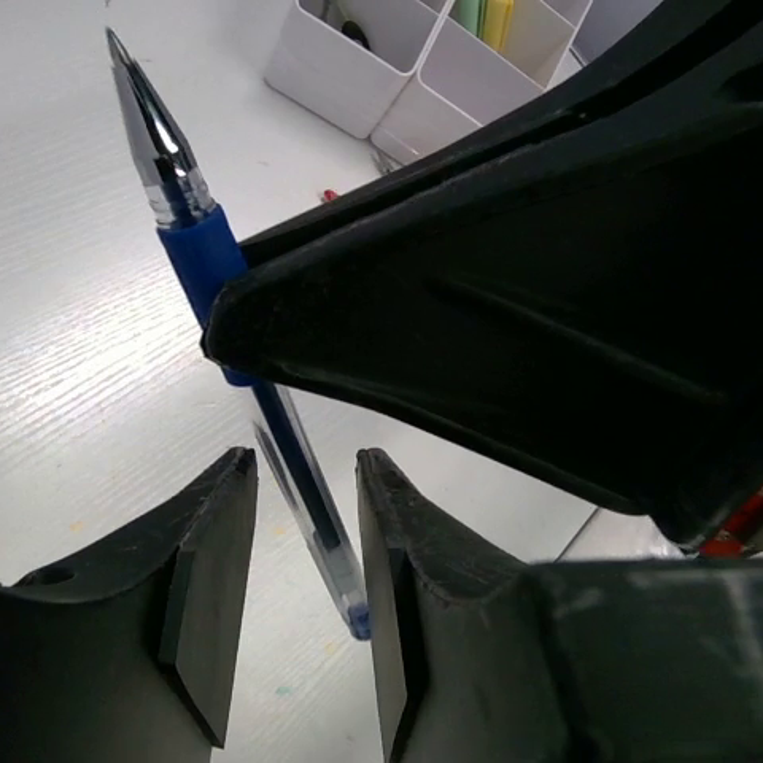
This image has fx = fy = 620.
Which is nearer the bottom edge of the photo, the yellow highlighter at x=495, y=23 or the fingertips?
The fingertips.
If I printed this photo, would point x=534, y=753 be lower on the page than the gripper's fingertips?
Yes.
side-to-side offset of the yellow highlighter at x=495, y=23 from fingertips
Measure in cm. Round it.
Right: 13cm.
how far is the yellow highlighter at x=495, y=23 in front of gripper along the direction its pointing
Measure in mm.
410mm.
